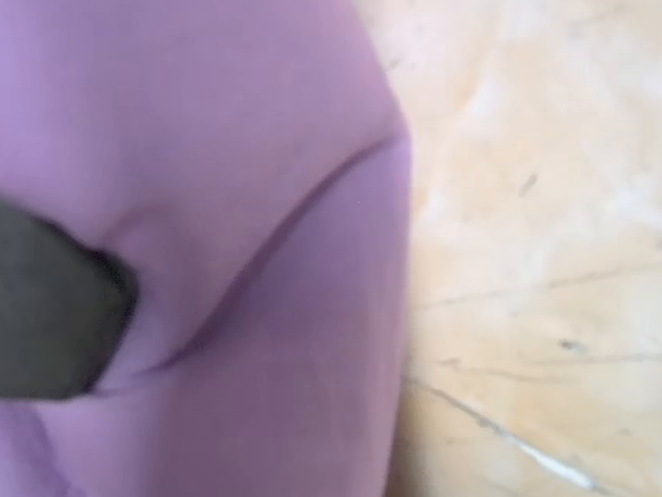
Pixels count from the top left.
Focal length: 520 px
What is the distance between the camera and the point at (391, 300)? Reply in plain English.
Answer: Roughly 7.4 centimetres from the viewpoint.
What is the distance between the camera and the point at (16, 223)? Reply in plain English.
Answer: Roughly 5.0 centimetres from the viewpoint.
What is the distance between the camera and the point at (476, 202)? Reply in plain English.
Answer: Roughly 7.4 centimetres from the viewpoint.
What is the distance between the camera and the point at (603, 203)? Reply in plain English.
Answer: Roughly 6.9 centimetres from the viewpoint.
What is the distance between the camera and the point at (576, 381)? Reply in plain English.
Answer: Roughly 7.3 centimetres from the viewpoint.
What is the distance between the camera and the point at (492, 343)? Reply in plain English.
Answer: Roughly 7.6 centimetres from the viewpoint.
